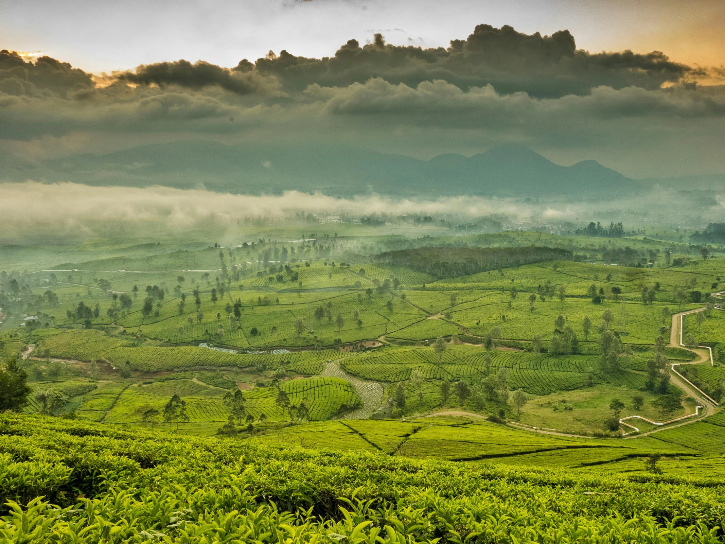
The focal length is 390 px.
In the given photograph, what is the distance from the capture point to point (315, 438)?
41188 mm

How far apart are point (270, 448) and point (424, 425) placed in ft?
127

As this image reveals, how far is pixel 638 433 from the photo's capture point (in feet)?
204

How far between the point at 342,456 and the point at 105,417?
7163cm

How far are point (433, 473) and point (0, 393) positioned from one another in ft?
169

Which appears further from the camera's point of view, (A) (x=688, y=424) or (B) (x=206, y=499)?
(A) (x=688, y=424)

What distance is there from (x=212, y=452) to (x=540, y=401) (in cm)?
7591

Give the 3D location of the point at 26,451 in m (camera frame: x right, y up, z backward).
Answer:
(-10.47, -5.59, -12.09)

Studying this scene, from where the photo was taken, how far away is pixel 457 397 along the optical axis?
7750cm

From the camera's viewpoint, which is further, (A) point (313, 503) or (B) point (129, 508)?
(A) point (313, 503)

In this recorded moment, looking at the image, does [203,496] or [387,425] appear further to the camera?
[387,425]

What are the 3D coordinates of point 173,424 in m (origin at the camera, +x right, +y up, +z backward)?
(-32.56, -26.17, -66.69)

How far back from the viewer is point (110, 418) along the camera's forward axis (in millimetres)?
68500

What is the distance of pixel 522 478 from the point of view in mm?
18609

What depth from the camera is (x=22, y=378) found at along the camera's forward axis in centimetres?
4428

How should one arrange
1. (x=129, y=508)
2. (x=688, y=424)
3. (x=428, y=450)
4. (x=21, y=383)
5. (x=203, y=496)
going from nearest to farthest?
(x=129, y=508) → (x=203, y=496) → (x=428, y=450) → (x=21, y=383) → (x=688, y=424)

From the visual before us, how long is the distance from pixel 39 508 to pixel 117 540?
1.91m

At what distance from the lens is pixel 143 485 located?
9.83 metres

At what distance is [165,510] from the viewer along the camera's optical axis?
622 centimetres

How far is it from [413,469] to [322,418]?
62941 mm

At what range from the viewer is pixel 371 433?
143ft

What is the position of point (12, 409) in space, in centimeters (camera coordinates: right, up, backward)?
(-3979, -1564, -4412)

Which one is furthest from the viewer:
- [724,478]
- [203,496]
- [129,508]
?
[724,478]
